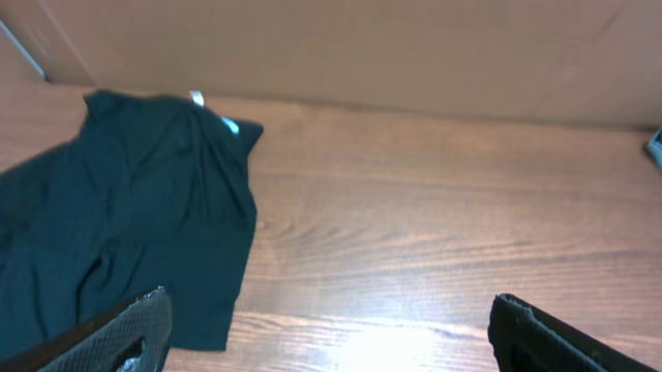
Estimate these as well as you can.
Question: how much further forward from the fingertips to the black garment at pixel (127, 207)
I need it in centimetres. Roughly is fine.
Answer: 29

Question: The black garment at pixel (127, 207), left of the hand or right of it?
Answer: left

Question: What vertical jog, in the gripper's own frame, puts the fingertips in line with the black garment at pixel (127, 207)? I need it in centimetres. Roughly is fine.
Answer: down 13

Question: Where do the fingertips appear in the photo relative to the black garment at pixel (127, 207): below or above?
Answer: below

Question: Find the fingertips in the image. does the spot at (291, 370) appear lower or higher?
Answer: lower

